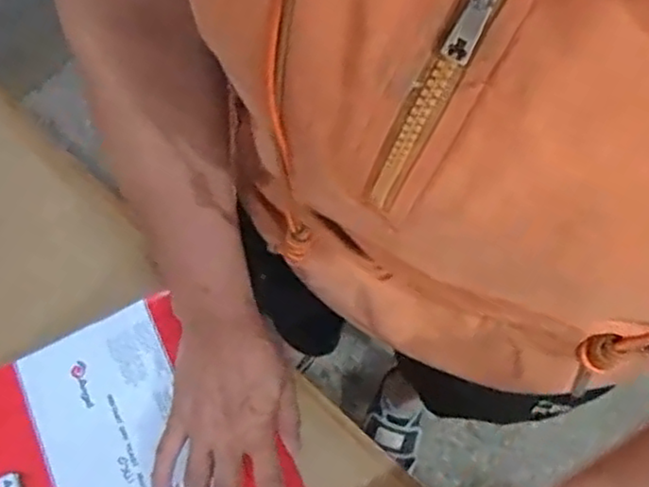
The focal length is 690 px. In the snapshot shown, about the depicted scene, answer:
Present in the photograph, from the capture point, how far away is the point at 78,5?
0.306m

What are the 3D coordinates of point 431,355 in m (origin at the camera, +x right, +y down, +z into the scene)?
(0.063, 0.069, 0.423)

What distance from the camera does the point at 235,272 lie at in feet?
1.437

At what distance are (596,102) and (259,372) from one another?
1.028 ft

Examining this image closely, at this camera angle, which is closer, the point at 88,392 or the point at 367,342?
the point at 88,392

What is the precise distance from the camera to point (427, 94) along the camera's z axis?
7.52 inches

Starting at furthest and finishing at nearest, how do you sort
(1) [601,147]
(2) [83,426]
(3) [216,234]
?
1. (2) [83,426]
2. (3) [216,234]
3. (1) [601,147]

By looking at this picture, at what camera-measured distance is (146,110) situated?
35.3cm

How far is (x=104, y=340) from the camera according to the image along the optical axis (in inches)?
19.68

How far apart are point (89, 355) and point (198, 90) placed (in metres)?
0.239

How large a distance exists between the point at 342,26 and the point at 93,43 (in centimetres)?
17.7

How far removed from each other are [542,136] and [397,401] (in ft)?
3.236

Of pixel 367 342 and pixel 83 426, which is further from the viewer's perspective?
pixel 367 342

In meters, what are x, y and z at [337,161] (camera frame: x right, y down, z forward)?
(0.003, -0.025, 0.220)

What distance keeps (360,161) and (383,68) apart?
1.23 inches

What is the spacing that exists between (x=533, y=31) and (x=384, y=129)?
0.146 feet

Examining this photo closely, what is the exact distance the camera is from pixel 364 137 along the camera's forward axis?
0.205m

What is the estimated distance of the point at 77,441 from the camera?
48.4 centimetres

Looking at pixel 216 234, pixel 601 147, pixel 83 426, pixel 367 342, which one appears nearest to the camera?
pixel 601 147

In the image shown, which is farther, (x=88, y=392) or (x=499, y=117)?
(x=88, y=392)

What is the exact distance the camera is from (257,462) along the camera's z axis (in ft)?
1.422

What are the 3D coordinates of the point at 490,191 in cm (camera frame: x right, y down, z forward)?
(4.4, -1.4, 19.3)

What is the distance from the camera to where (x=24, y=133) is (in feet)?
1.984
